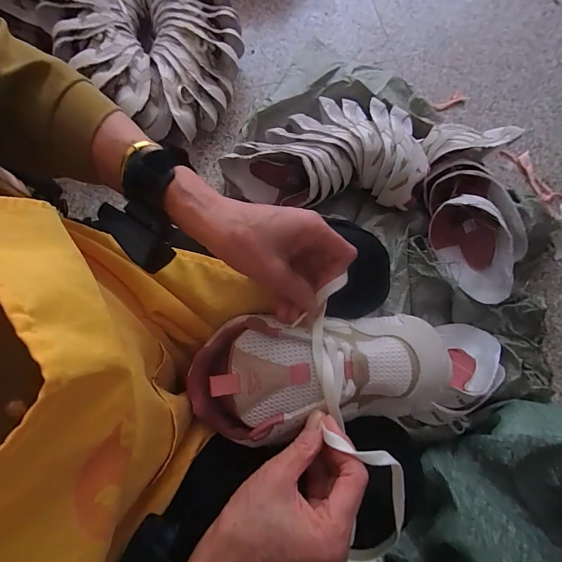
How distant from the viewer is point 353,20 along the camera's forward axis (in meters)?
0.822

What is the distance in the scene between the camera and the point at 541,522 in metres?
0.505

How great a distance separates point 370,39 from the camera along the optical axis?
0.823 meters

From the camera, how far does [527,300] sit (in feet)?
2.177

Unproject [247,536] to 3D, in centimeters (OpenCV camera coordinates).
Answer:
(-2.2, 16.8, 22.8)

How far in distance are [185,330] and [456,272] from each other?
0.547 metres

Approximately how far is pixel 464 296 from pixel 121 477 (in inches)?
25.00

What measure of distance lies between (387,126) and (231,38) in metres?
0.368

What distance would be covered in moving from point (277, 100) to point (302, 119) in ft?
0.248

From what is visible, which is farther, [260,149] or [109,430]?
[260,149]

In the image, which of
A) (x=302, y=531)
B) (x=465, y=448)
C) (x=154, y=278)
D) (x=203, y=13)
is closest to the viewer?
(x=302, y=531)

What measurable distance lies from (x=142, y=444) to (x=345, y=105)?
691 mm

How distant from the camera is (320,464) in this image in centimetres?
28.0

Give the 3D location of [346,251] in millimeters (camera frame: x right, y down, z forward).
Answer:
(52, -23, 272)

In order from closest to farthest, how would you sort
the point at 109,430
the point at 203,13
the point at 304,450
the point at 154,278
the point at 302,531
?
1. the point at 109,430
2. the point at 302,531
3. the point at 304,450
4. the point at 154,278
5. the point at 203,13

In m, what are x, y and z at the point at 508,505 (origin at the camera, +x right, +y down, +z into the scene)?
(0.348, 0.342, 0.528)

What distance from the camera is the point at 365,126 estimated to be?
64.3cm

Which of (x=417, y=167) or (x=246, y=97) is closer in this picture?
(x=417, y=167)

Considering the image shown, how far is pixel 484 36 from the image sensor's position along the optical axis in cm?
80.8

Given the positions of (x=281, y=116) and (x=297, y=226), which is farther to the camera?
(x=281, y=116)

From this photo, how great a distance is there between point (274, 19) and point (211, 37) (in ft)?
0.721

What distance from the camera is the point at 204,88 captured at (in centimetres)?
70.1

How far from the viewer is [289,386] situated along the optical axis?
284 millimetres
